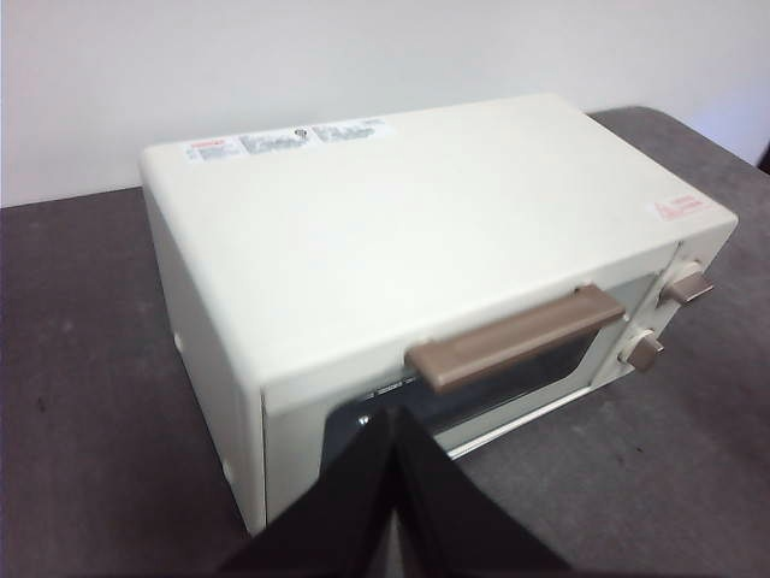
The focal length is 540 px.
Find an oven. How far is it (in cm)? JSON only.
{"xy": [409, 229], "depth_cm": 32.4}
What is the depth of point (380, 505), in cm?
9.8
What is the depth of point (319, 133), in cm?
39.1
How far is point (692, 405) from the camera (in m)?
0.533
